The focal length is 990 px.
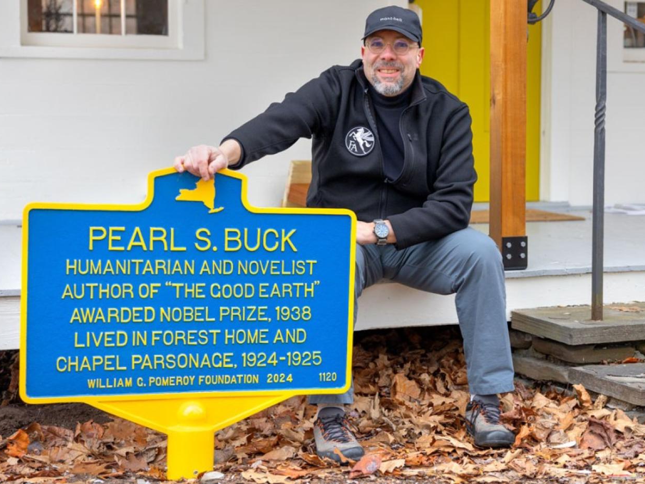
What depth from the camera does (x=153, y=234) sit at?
2959 mm

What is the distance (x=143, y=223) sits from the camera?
9.66 ft

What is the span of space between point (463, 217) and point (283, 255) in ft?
2.77

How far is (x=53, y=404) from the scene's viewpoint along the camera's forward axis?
4.36 m

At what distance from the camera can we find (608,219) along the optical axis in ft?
21.8

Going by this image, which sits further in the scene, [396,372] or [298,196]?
[298,196]

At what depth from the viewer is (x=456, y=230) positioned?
363 cm

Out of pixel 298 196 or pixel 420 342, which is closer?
pixel 420 342

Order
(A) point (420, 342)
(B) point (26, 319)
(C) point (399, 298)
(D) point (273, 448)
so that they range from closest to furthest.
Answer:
(B) point (26, 319)
(D) point (273, 448)
(C) point (399, 298)
(A) point (420, 342)

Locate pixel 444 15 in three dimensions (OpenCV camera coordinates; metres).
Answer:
(0.88, -1.63, 7.10)

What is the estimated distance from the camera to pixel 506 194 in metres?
4.25

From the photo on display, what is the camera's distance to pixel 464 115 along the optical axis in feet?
12.3

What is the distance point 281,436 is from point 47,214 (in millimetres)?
1270

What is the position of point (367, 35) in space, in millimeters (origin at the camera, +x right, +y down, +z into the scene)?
(165, -758, 3628)

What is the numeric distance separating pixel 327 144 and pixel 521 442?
1.31 metres

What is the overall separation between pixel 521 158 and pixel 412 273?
888 mm

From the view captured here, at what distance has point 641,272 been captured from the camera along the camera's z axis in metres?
4.48

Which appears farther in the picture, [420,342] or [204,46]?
[204,46]

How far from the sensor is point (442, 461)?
333cm

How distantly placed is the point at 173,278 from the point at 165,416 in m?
0.43

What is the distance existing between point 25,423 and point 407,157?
1905mm

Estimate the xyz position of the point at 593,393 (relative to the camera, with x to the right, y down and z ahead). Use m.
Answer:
(1.06, 0.59, 3.84)

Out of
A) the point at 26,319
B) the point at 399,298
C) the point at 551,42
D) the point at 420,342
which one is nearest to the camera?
the point at 26,319
